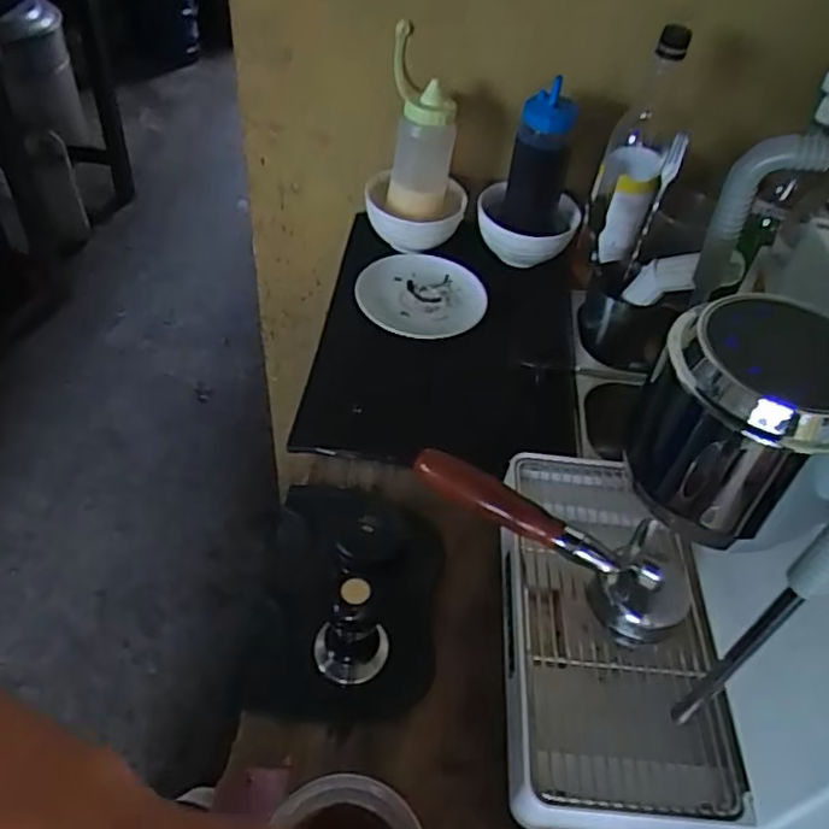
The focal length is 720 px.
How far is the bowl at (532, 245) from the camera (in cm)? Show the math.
Endpoints: (477, 220), (582, 220)
Real size ≈ 13.7 cm
Apparent size = 582 - 477 = 105 px
Depth = focal length · real size / apparent size = 720 · 13.7 / 105 = 93.9 cm
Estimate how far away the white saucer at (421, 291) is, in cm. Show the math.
Endpoints: (354, 296), (488, 296)
Real size ≈ 16.1 cm
Apparent size = 488 - 354 = 134 px
Depth = focal length · real size / apparent size = 720 · 16.1 / 134 = 86.5 cm
